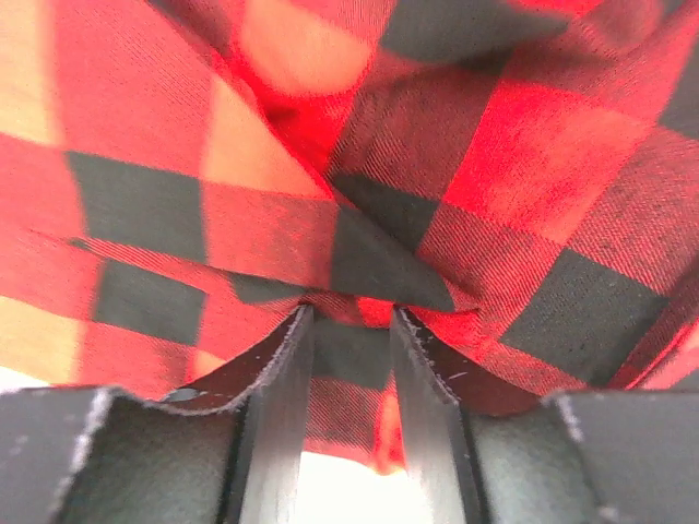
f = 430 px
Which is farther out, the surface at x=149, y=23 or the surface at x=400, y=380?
surface at x=400, y=380
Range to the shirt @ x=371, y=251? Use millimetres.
117
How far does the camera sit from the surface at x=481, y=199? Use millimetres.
117
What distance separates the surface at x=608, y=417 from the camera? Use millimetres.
33
